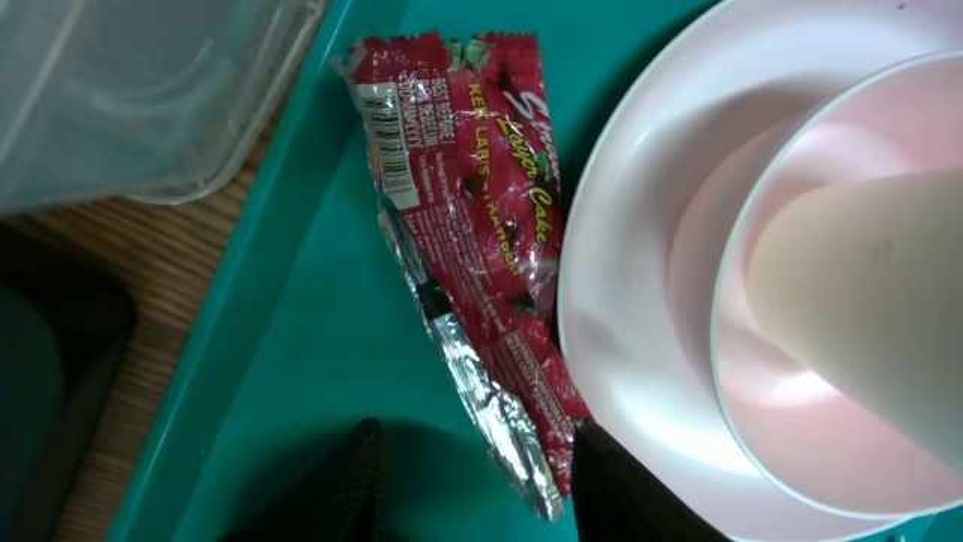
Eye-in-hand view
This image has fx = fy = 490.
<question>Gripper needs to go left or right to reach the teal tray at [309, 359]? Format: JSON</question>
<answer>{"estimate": "left"}</answer>
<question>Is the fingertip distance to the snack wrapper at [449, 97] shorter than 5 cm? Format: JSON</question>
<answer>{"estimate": false}</answer>
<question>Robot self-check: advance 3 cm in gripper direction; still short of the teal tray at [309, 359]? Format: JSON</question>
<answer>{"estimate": true}</answer>
